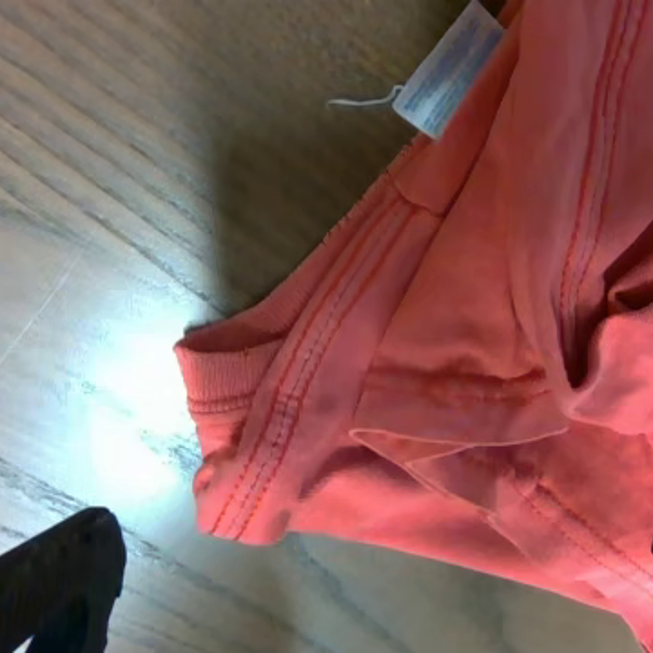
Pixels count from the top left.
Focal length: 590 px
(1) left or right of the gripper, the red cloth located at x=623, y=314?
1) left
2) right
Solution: 2
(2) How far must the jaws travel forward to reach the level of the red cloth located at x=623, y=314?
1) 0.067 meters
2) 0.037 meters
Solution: 1
